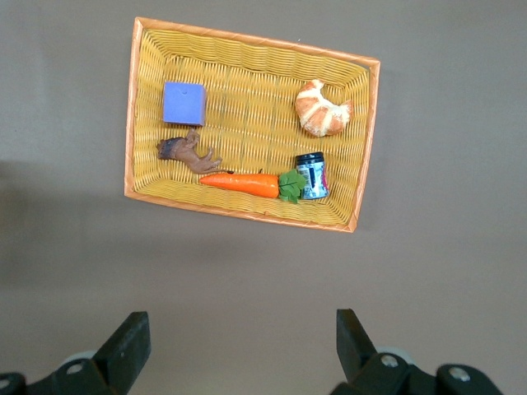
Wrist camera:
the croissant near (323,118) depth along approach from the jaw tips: 381 mm
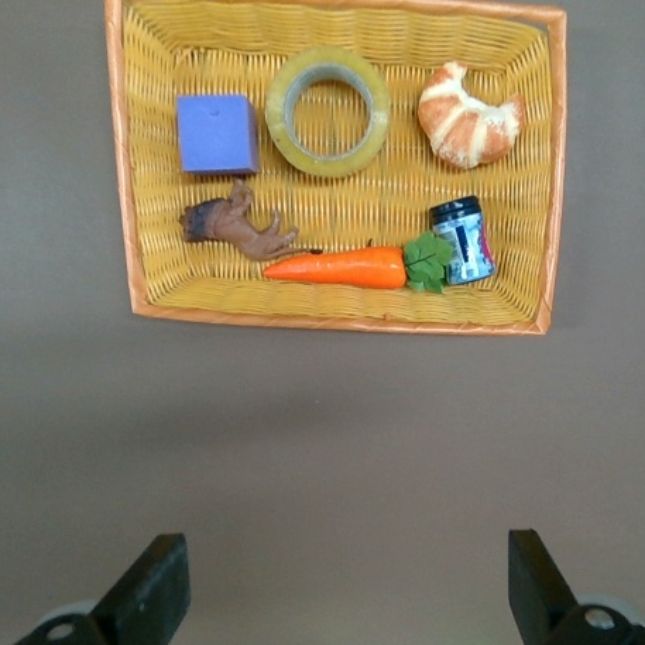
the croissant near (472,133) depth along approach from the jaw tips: 355 mm
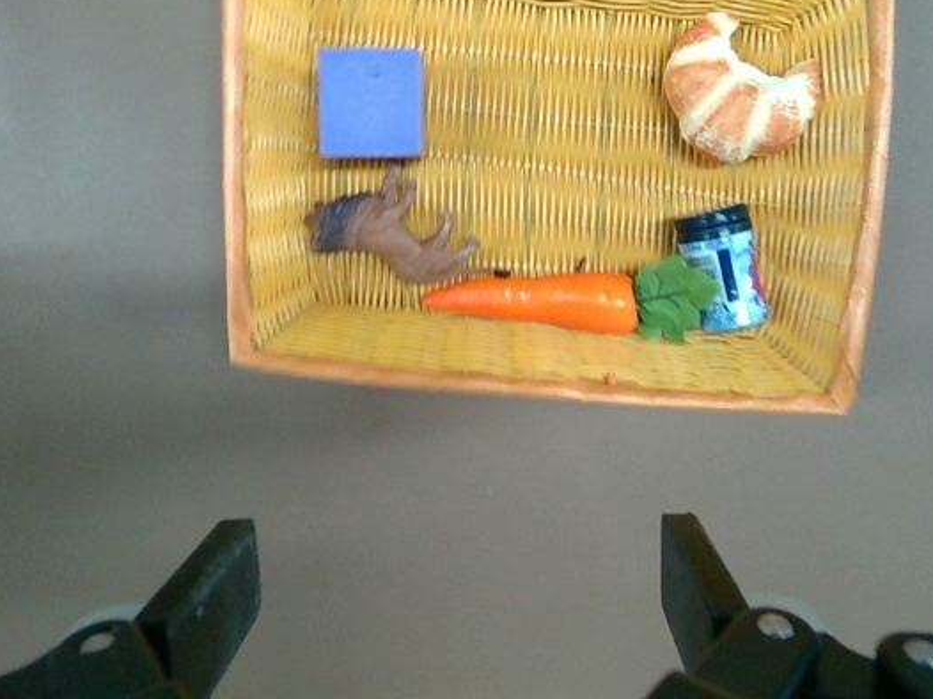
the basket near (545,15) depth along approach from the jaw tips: 319 mm
